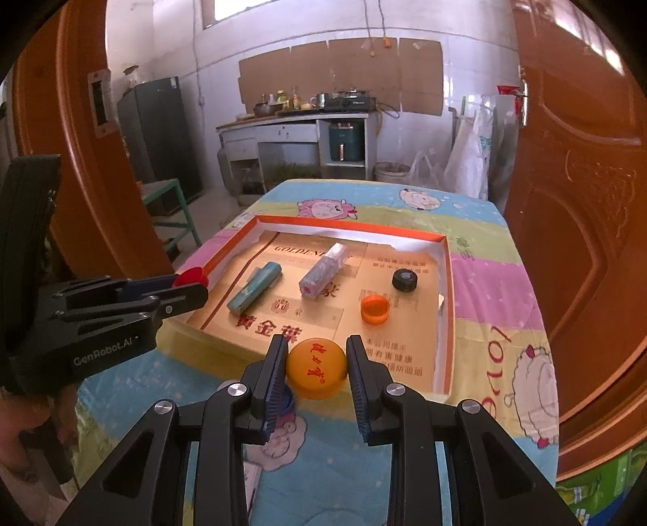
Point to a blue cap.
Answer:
(287,400)

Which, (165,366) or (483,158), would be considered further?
(483,158)

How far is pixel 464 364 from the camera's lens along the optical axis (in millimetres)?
201

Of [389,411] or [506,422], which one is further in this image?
[506,422]

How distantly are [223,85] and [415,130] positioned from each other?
74.73 inches

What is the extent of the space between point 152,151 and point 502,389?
109.80 inches

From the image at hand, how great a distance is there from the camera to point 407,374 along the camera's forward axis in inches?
7.99

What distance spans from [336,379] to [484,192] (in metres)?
1.456

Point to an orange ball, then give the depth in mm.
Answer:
[317, 368], 104 mm

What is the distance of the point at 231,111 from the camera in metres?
2.007

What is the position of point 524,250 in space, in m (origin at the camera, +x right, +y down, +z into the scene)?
(0.705, -0.090, 0.637)

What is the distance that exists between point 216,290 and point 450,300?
282mm

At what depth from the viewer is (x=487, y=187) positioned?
109.4 centimetres

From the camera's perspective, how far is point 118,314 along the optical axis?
10.0cm

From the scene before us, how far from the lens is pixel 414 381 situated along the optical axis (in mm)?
196

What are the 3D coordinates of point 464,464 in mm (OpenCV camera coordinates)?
(38, 49, 43)

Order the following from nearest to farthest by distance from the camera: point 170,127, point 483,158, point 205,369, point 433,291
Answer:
point 205,369 → point 433,291 → point 483,158 → point 170,127

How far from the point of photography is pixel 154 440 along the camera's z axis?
0.044 m

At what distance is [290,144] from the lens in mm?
1855
